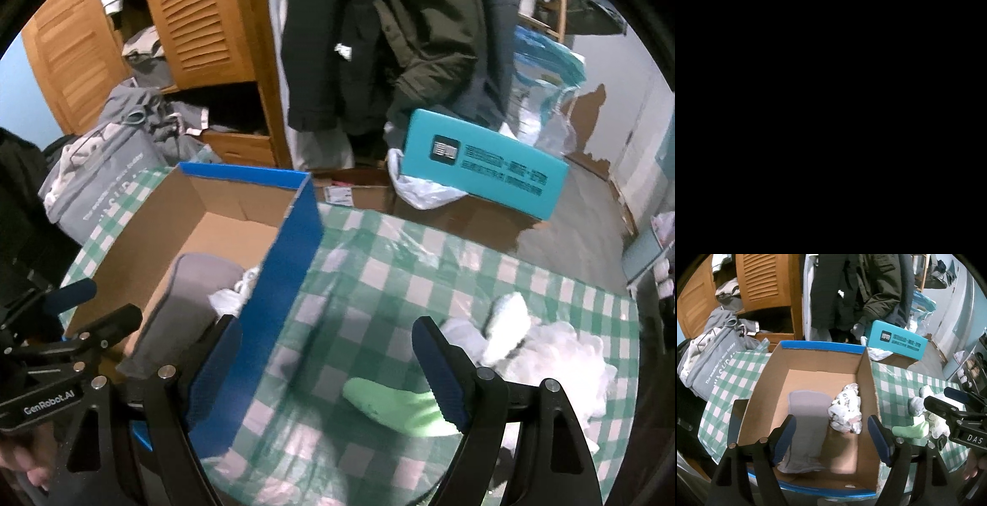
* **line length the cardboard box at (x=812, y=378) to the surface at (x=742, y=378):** 263 millimetres
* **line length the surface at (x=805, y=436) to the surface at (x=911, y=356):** 630 millimetres
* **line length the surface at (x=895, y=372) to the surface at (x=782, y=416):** 374 millimetres
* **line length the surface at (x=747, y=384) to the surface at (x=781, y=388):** 141 millimetres
